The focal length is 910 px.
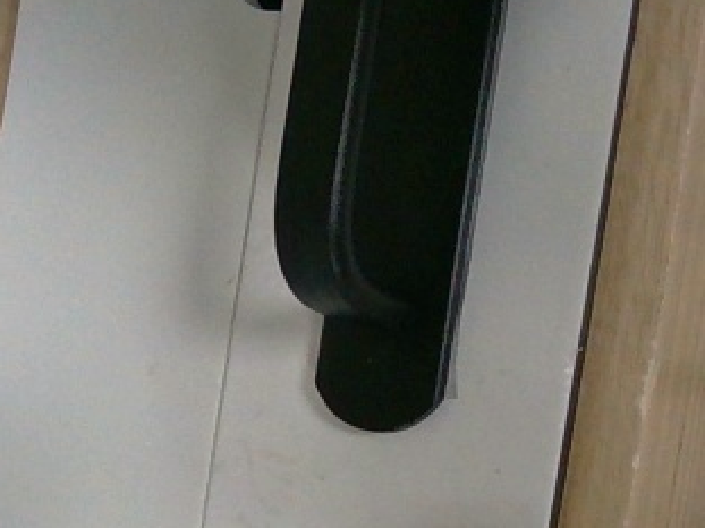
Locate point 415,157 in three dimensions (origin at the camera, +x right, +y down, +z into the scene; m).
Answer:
(0.011, -0.019, 0.165)

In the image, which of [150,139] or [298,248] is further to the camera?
[150,139]

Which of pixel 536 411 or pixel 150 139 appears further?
pixel 150 139

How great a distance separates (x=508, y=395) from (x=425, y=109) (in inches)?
2.11

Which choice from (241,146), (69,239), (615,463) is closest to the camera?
(615,463)

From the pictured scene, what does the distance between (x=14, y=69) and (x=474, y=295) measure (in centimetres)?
17.3

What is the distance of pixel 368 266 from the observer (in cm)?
15.8

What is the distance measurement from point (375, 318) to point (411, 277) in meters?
0.010

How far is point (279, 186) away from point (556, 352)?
0.184 ft

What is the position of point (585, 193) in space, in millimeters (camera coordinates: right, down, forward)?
(41, -12, 163)

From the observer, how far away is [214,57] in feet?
0.733

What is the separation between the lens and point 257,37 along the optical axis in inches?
8.51

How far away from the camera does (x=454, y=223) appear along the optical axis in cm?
17.3

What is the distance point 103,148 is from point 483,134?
0.373ft

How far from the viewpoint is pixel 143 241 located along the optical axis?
226 mm

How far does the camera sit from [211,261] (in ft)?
0.693

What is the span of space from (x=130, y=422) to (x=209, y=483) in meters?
0.030

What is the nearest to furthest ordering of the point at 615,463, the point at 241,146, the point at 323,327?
the point at 615,463 < the point at 323,327 < the point at 241,146

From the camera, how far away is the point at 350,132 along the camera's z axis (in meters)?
0.153

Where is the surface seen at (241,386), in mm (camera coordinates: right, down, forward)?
(-25, 27, 199)

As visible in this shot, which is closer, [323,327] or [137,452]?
[323,327]

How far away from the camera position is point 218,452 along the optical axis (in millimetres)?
199

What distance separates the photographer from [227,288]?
0.678 feet
